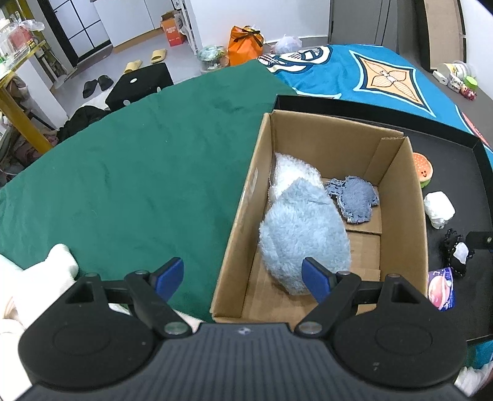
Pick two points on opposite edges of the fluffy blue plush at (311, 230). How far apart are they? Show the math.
Actual size ~ 7.1 cm
Opposite edges: (262, 259), (339, 214)
Size in the image = sqrt((339 - 262)**2 + (259 - 214)**2) = 89 px
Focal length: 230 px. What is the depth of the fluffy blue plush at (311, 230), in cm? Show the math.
Distance from the camera = focal length * actual size / size in the image = 230 * 7.1 / 89 = 18.3 cm
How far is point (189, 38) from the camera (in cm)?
134.2
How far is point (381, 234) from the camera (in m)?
0.227
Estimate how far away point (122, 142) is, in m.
0.384
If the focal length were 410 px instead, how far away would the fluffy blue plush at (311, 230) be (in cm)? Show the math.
Distance from the camera = focal length * actual size / size in the image = 410 * 7.1 / 89 = 32.7 cm
